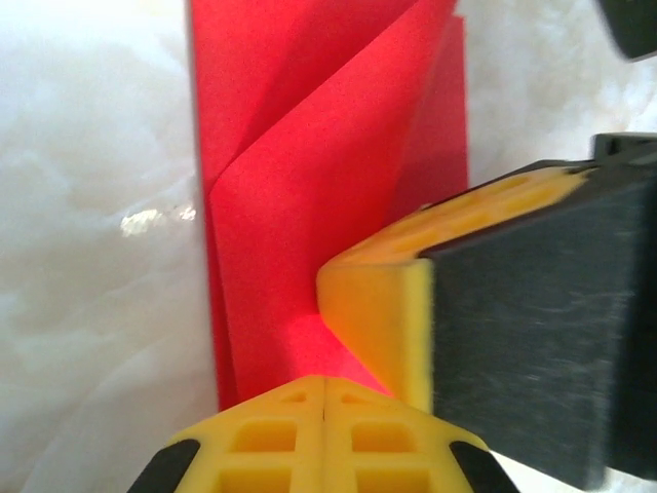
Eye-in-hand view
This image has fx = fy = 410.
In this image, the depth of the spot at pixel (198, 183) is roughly 8.9 cm.
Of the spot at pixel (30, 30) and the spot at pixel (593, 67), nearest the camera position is the spot at pixel (30, 30).
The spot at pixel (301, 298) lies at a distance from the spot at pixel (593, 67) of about 18.5 cm.
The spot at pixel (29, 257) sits 7.3 cm from the camera.
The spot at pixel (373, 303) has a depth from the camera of 8.5 cm.
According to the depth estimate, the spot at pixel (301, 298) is 10.6 cm from the camera.
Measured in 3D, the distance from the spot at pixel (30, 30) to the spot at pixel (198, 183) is 3.9 cm.
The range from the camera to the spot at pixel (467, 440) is 6.4 cm.
